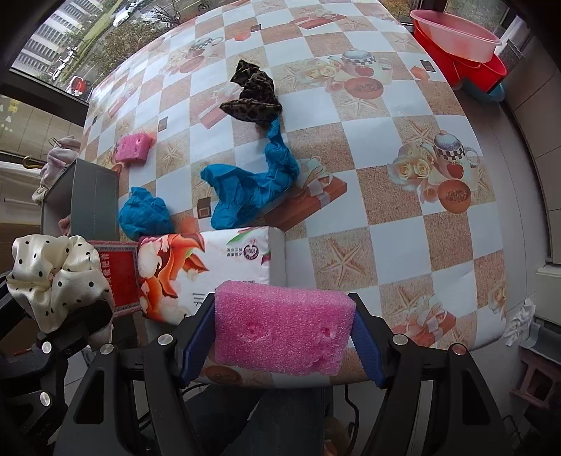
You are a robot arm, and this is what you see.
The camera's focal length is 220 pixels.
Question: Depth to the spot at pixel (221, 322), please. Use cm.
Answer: 10.1 centimeters

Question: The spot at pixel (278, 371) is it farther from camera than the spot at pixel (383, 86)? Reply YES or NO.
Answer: NO

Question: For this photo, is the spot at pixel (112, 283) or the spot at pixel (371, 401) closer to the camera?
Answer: The spot at pixel (112, 283)

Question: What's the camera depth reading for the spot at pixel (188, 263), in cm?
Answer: 18.0 centimeters

